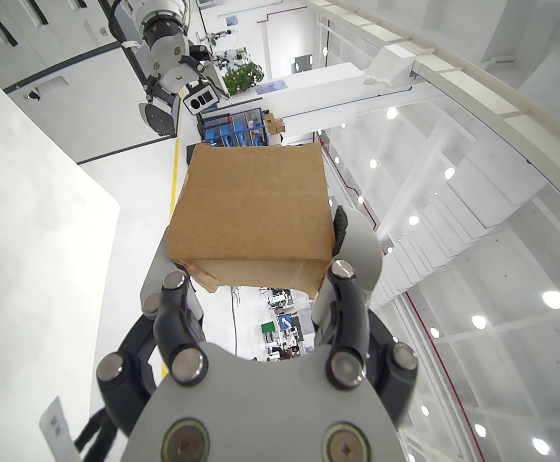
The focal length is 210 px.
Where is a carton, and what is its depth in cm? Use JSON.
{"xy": [249, 205], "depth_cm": 10.9}
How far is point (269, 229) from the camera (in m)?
0.102
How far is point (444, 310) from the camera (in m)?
4.096
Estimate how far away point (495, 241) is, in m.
3.008
